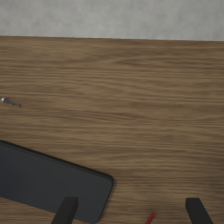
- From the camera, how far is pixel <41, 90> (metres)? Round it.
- 0.19 metres
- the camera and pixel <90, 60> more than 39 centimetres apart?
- Nope
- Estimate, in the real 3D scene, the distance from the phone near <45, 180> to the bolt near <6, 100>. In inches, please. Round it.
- 4 inches
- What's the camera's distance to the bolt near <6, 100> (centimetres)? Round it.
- 19 centimetres
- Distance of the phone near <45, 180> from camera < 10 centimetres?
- Nope
